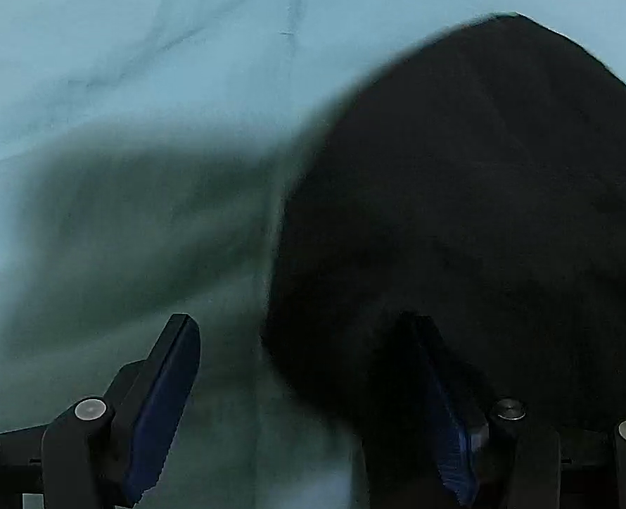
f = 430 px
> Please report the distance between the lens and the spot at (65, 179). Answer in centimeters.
13.6 centimeters
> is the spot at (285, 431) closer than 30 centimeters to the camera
Yep
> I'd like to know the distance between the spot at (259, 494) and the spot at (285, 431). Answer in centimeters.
2.3 centimeters
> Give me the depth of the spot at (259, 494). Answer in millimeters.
122 millimeters
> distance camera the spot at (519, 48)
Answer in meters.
0.175 meters
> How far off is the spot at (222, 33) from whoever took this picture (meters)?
0.162 meters
